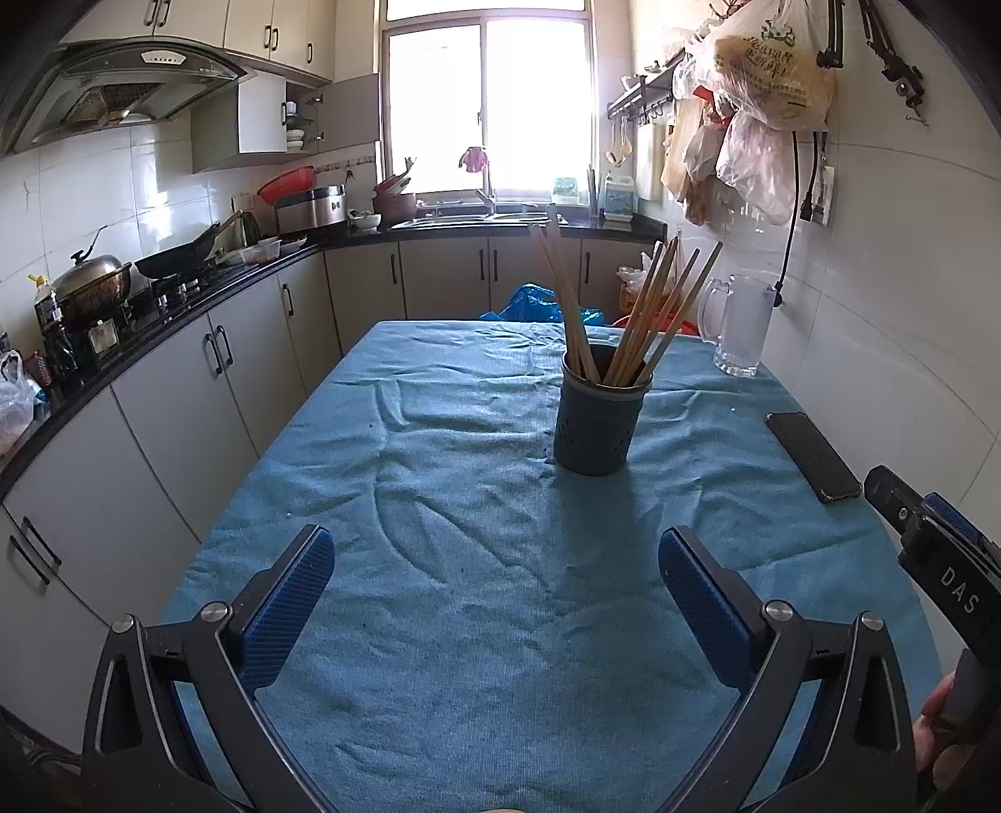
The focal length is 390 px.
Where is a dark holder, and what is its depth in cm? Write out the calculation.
Pixel: (595, 421)
Opposite edges: (558, 409), (633, 434)
Size in pixels = √((633 - 558)² + (434 - 409)²) = 79 px
Physical size ≈ 7.1 cm
Distance = focal length · physical size / size in pixels = 390 · 7.1 / 79 = 35.1 cm
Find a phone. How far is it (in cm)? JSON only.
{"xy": [794, 436], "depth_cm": 38.8}
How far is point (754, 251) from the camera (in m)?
0.722
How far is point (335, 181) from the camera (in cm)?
170.2
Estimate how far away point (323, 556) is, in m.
0.103
